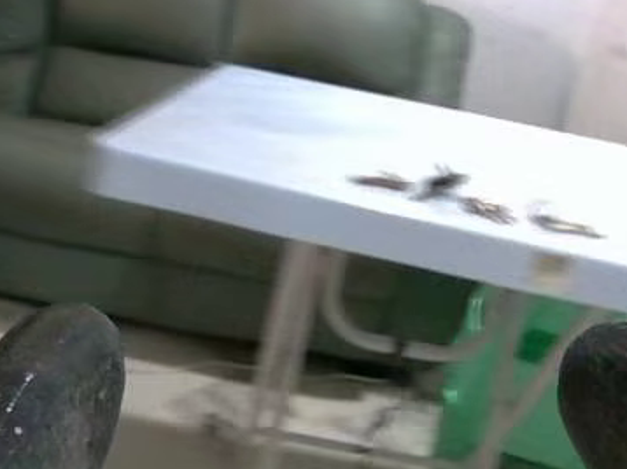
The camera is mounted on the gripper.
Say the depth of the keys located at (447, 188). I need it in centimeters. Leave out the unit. 69.2
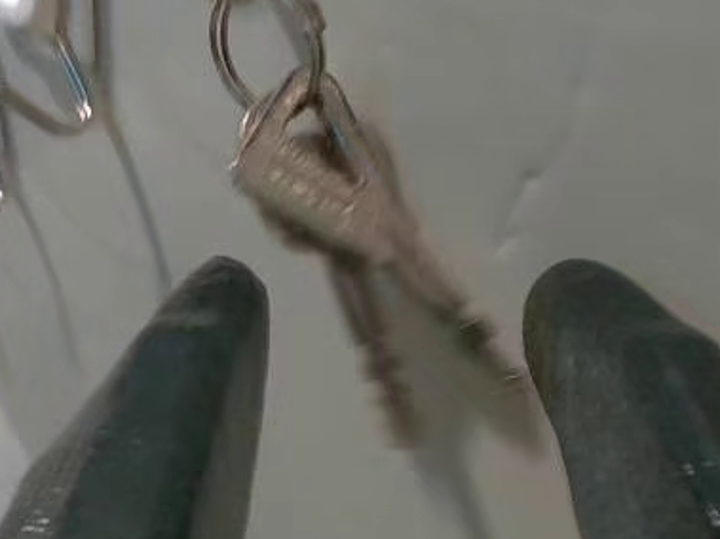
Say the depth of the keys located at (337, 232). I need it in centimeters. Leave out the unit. 11.8
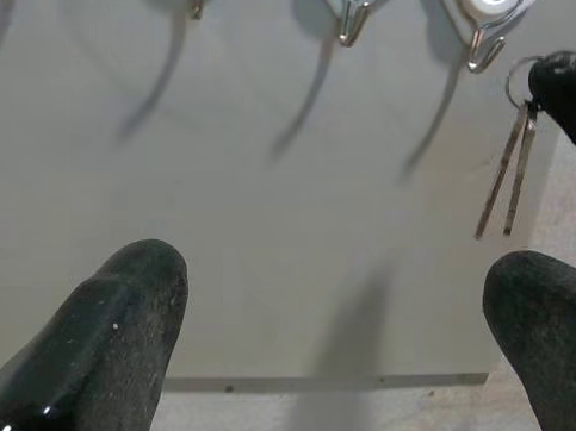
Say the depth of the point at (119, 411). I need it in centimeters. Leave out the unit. 6.8
